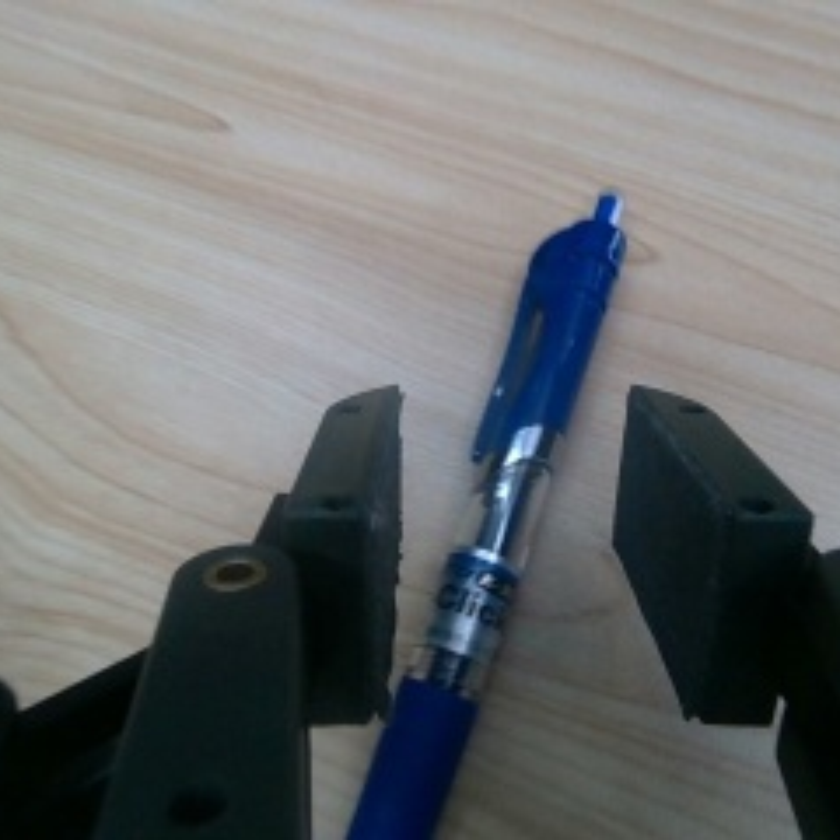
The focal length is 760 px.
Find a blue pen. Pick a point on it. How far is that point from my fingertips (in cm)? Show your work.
Where the fingertips would meet: pixel (496, 463), depth ~ 11.2 cm
Blue pen: pixel (579, 257), depth ~ 13.6 cm
Forward = object depth - fingertip depth = 13.6 - 11.2 = 2.4 cm
Right of the fingertips ~ 1.7 cm
Down from the fingertips ~ -3.6 cm
Total distance = sqrt(forward**2 + right**2 + down**2) = sqrt(2.4**2 + 1.7**2 + (-3.6)**2) = 4.6 cm
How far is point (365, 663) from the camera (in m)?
0.08
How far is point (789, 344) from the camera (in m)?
0.14
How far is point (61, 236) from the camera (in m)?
0.16
